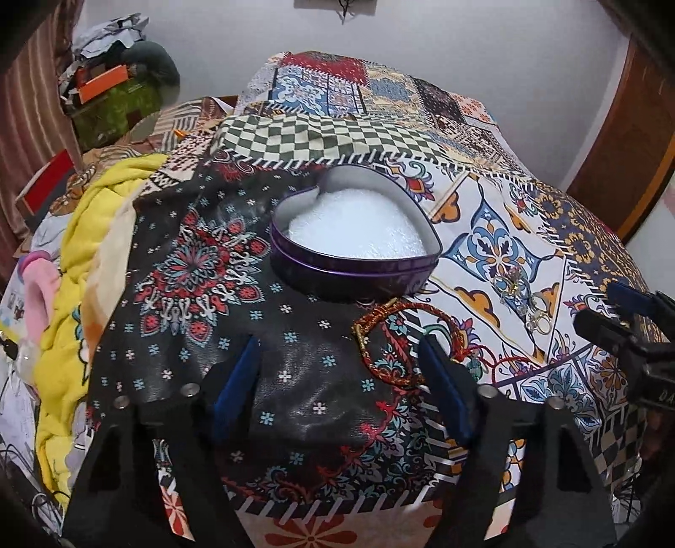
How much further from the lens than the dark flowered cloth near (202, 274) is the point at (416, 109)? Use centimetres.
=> 40.5 centimetres
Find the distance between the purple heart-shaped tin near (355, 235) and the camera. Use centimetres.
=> 15.4 centimetres
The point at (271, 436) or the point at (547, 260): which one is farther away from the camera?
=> the point at (547, 260)
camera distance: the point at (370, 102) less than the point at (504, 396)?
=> no
